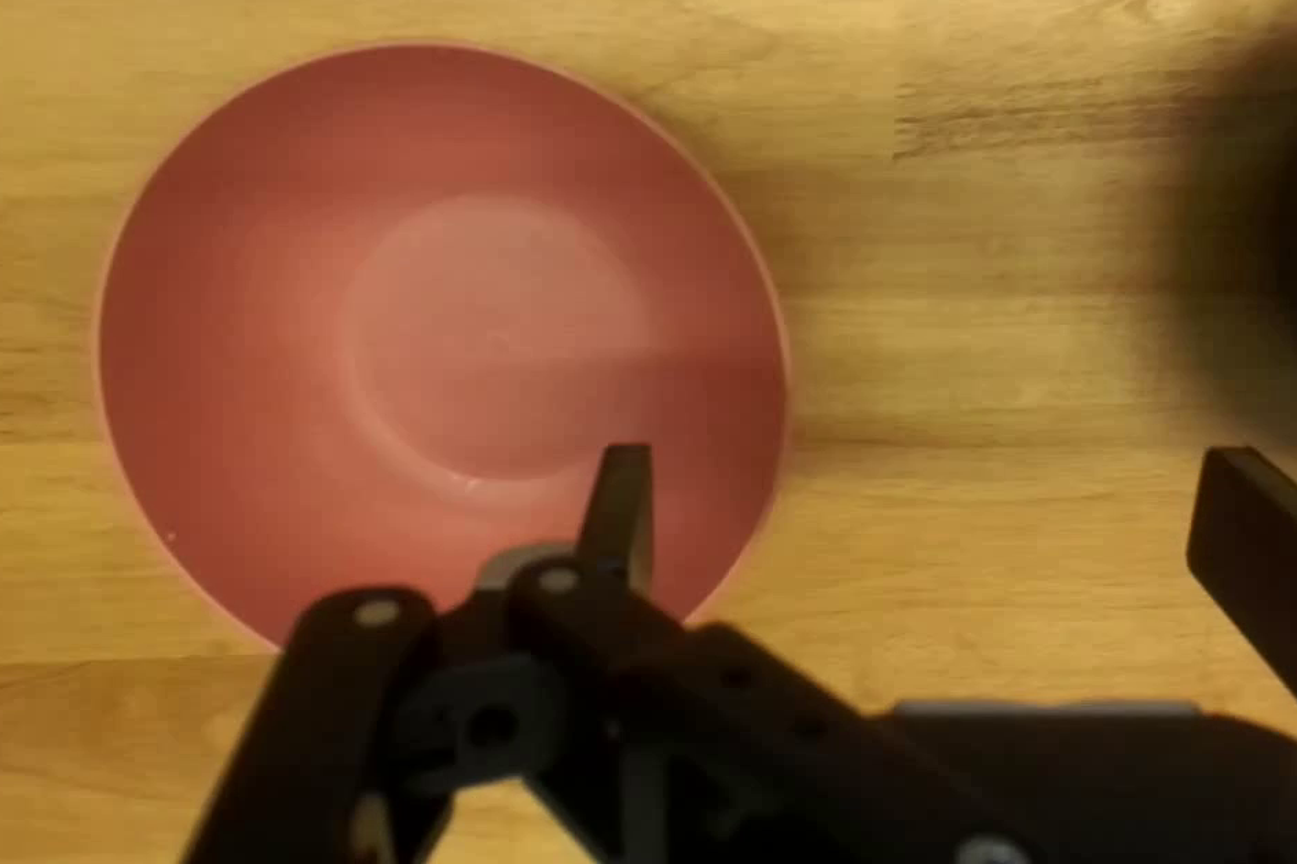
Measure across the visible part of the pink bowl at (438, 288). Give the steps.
Actual size ≈ 16.9 cm
Edges: (98, 359), (779, 315)
Apparent size = √((779 − 98)² + (359 − 315)²) = 682 px
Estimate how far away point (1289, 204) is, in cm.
28.1
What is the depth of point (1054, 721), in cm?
9.5
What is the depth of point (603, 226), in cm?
30.0
